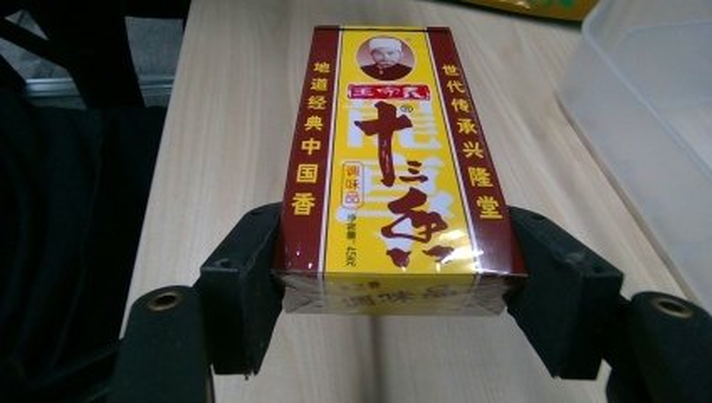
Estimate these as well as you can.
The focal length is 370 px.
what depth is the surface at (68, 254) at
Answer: The depth at the surface at (68, 254) is 8.3 inches.
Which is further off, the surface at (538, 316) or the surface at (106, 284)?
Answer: Of the surface at (538, 316) and the surface at (106, 284), the one with the larger depth is the surface at (106, 284).
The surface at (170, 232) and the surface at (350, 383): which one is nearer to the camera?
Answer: The nearer to the camera, of the surface at (170, 232) and the surface at (350, 383), is the surface at (350, 383).
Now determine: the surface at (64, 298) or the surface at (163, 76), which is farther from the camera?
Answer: Of the surface at (64, 298) and the surface at (163, 76), the camera is farther from the surface at (163, 76).
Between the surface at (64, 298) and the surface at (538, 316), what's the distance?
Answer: The surface at (538, 316) lies at a distance from the surface at (64, 298) of about 9.5 inches.
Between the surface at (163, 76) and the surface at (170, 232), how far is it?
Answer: The surface at (170, 232) and the surface at (163, 76) are 49.1 inches apart.
